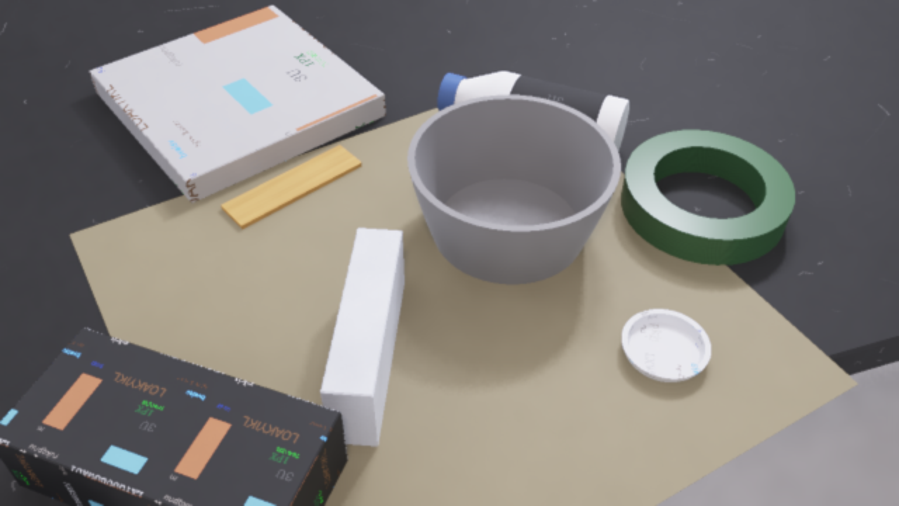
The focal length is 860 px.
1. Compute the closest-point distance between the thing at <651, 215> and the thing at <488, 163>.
2 cm
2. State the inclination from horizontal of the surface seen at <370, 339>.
0 deg
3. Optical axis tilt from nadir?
44 deg
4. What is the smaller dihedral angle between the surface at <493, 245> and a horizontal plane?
77 deg
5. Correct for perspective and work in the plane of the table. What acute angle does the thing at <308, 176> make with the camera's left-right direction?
41 deg
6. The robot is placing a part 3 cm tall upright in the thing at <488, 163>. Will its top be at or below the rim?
Yes
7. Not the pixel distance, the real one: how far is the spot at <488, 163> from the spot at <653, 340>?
18 cm
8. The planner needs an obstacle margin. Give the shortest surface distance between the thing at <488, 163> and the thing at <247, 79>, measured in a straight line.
9 cm
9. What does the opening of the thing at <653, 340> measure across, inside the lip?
5 cm
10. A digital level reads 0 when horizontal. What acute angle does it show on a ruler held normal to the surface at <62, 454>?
90 deg
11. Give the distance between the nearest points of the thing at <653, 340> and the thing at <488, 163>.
6 cm
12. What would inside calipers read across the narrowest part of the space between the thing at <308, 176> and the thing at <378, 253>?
9 cm
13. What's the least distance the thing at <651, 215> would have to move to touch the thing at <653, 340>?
5 cm
